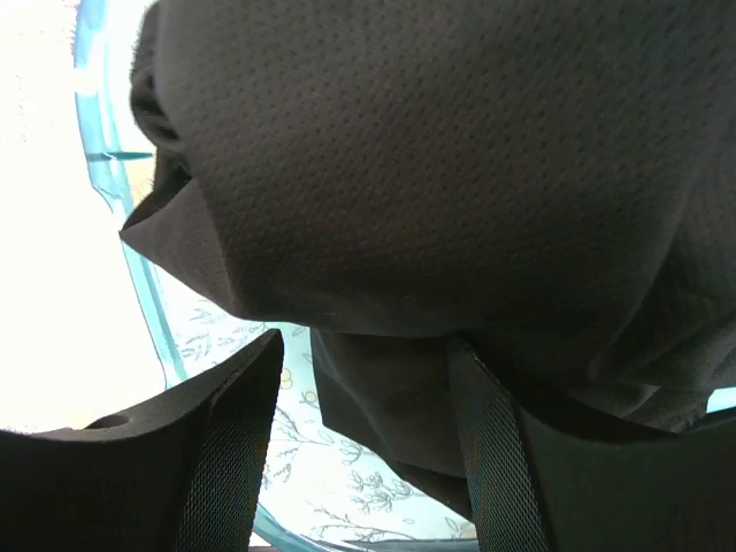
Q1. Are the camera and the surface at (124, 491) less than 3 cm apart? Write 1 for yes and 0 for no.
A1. 0

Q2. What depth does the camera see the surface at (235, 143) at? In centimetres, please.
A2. It's about 9 cm away.

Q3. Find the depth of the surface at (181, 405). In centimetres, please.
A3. Somewhere near 8 cm.

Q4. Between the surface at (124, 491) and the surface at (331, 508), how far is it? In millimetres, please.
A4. I get 243 mm.

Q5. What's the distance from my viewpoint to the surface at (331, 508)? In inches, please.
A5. The depth is 11 in.

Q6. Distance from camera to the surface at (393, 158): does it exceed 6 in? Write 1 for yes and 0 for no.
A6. 0

